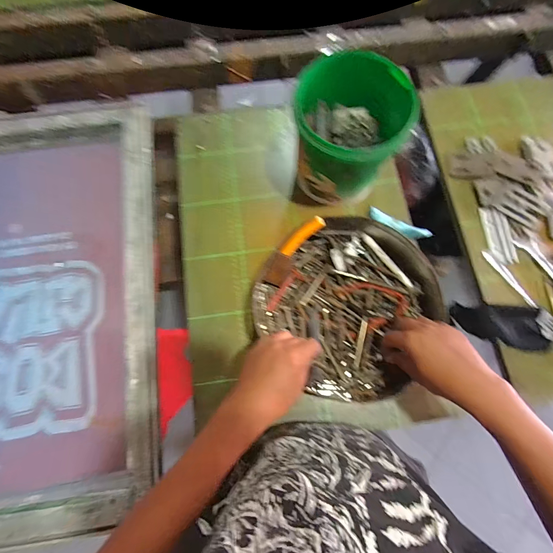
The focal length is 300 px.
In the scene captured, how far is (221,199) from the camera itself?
1.753 ft

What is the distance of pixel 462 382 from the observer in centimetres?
32.0

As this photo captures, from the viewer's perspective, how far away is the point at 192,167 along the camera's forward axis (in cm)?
54.9

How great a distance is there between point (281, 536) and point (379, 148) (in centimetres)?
41.3

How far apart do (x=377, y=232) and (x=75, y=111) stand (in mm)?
591

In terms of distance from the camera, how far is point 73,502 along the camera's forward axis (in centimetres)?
39.3

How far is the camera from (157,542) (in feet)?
0.923

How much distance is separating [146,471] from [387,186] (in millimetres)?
587

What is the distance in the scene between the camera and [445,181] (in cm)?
55.7

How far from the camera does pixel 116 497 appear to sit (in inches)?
15.59

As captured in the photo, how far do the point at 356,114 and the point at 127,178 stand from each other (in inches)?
15.54

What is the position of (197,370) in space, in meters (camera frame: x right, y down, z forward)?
(-0.122, 0.144, 0.460)

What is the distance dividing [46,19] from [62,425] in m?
0.746

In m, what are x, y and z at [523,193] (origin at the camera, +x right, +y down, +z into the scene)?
(0.431, -0.145, 0.523)

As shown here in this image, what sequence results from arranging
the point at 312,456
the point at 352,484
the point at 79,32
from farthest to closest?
the point at 79,32
the point at 312,456
the point at 352,484

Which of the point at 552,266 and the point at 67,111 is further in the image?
the point at 67,111

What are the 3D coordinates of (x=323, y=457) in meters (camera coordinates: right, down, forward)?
(0.048, 0.183, 0.304)

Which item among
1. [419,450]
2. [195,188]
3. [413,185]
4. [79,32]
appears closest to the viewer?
[195,188]

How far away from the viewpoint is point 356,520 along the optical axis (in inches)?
9.56

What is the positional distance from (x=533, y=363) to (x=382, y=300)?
0.258m

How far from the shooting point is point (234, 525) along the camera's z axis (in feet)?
0.791

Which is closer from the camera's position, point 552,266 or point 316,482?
point 316,482

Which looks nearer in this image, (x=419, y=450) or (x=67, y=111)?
(x=67, y=111)
